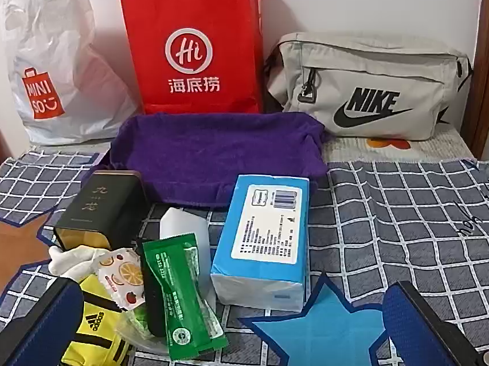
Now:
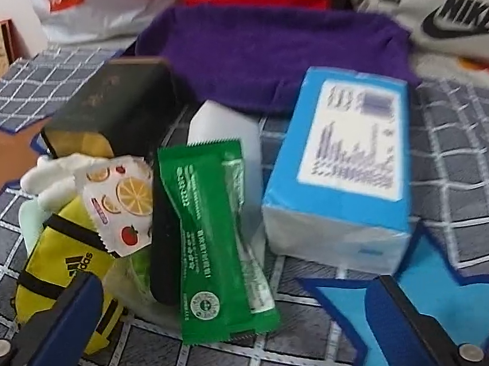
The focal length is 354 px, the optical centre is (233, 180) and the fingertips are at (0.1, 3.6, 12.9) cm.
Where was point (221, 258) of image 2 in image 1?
[188, 307]
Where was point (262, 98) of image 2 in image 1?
[208, 198]
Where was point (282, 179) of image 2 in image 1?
[221, 257]
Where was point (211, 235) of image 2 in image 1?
[181, 294]
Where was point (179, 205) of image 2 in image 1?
[159, 277]
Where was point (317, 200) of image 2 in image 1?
[244, 268]
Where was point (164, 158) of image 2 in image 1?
[147, 249]
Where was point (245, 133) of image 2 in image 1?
[197, 227]
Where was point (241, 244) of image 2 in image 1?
[200, 299]
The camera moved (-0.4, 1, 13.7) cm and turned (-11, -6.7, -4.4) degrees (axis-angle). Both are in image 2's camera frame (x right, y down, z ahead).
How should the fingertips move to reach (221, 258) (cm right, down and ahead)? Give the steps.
In image 1: (188, 307)
Lens distortion: too large to triangulate
Estimated depth ≈ 19.9 cm
Right of the camera = (x - centre x) × depth / focal length = (221 - 233) × 19.9 / 354 = -0.7 cm
Down from the camera = (y - centre y) × depth / focal length = (258 - 180) × 19.9 / 354 = 4.4 cm
From the fingertips = (right, down, depth) - fingertips = (-0.7, 4.4, 19.9) - (0.1, 3.6, 12.9) = (-0.8, 0.8, 7.0) cm
Between the fingers? no
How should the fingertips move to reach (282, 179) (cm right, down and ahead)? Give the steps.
In image 1: (221, 257)
Lens distortion: small
Corrected for the turn = (221, 257) rotated by (11, 6.7, 4.4) degrees = (259, 188)
Parallax in x = 259 - 282 = -23 px
Pixels from centre = 259 - 233 = 26 px
Depth = (focal length × move right - pixels from centre × move ahead) / parallax = (354 × (-0.4) - 26 × 13.7) / (-23) = (-141.6 - 356.2) / (-23) = -497.8 / (-23) = 21.6 cm
Right of the camera = (x - centre x) × depth / focal length = (282 - 233) × 21.6 / 354 = 3.0 cm
Down from the camera = (y - centre y) × depth / focal length = (179 - 180) × 21.6 / 354 = -0.1 cm
From the fingertips = (right, down, depth) - fingertips = (3.0, -0.1, 21.6) - (0.1, 3.6, 12.9) = (2.9, -3.7, 8.7) cm
Between the fingers? no
